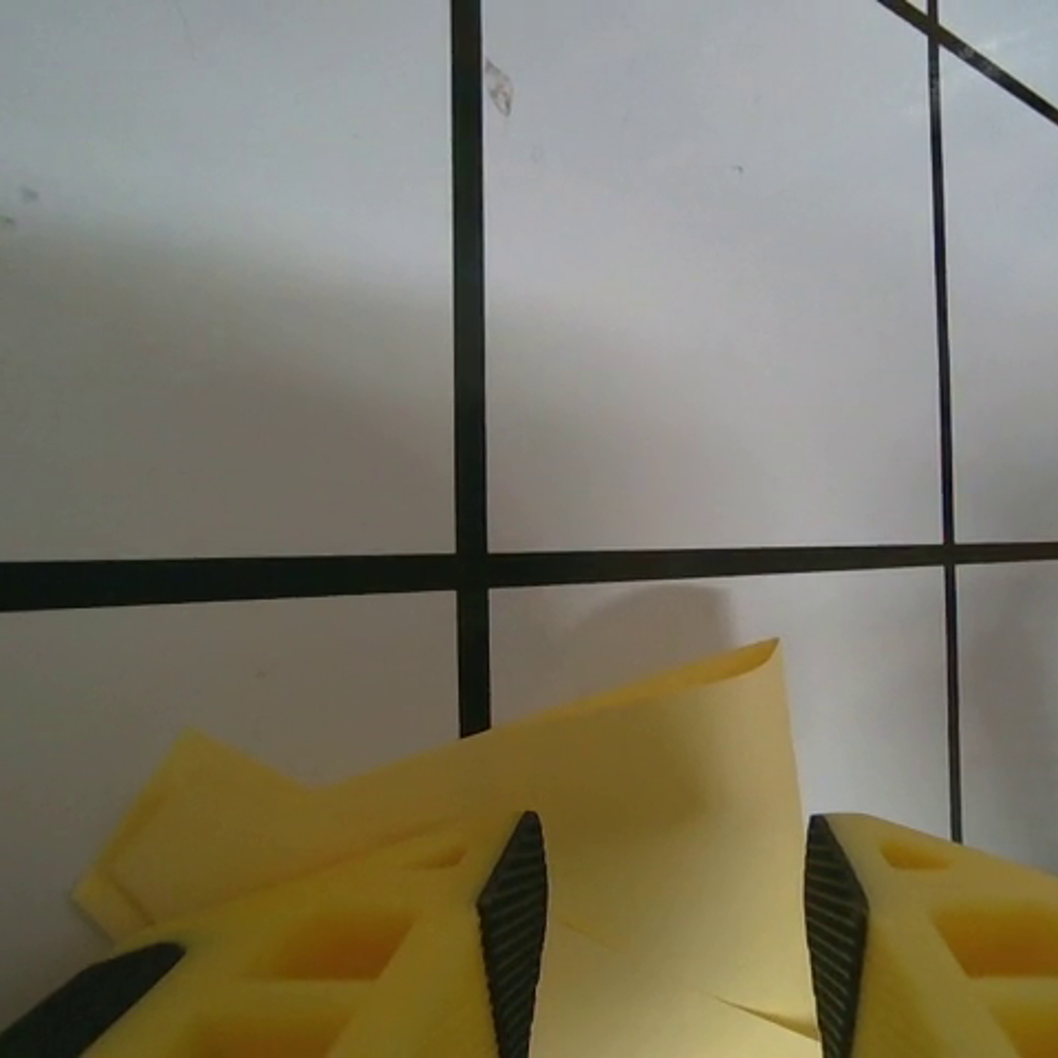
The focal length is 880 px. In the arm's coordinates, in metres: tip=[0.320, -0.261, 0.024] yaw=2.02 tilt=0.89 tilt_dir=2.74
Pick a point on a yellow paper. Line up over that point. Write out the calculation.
Yellow paper: pixel (657, 781)
Going straight down, the gripper lands at: (586, 824)
Gap right in the image ≈ 0.011 m
Gap up in the image ≈ 0.004 m
Image right, in the arm's axes = (cos(yaw), sin(yaw)) = (cos(2.02), sin(2.02)) = (-0.434, 0.901)
Image up, in the arm's axes = (-sin(yaw), cos(yaw)) = (-0.901, -0.434)
Move = gap right * image right + gap up * image up = 0.011 * (-0.434, 0.901) + 0.004 * (-0.901, -0.434) = (-0.008, 0.008) m
New position = tip + move = (0.320, -0.261) + (-0.008, 0.008) = (0.312, -0.253) m
Distance to move = sqrt((-0.008)^2 + 0.008^2) = 0.011 m
Already lined up (within 0.02 m)? 0.011 < 0.02, so yes
